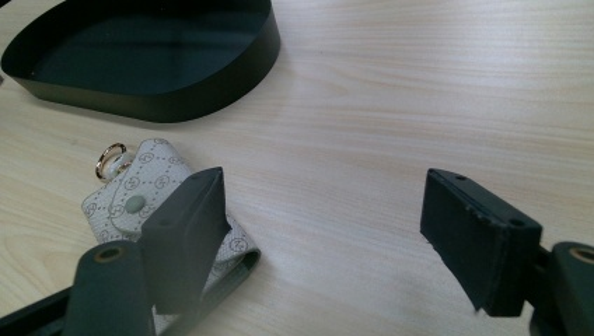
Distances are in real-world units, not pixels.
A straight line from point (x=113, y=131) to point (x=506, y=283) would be 0.265 m long.
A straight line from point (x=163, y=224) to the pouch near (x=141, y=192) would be 0.109 m long.
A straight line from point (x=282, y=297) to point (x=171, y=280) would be 0.085 m long.
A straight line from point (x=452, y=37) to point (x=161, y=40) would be 0.261 m long.
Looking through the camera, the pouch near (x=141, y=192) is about 0.163 m away.
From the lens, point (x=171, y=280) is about 0.070 m away.
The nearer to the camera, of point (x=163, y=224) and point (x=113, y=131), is point (x=163, y=224).
